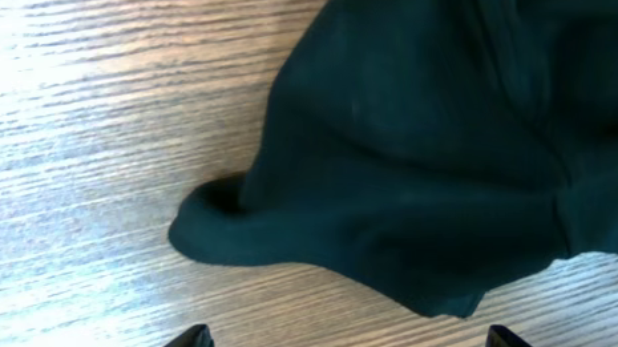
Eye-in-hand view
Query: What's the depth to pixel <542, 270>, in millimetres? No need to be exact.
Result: 197 millimeters
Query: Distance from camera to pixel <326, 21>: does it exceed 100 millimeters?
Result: yes
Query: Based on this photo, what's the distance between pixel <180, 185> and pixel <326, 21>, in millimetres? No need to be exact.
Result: 79 millimeters
